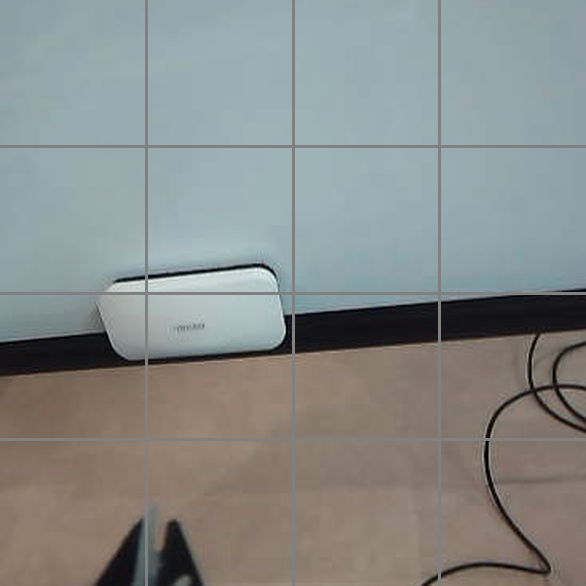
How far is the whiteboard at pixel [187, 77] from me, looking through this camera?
0.443 metres, roughly.
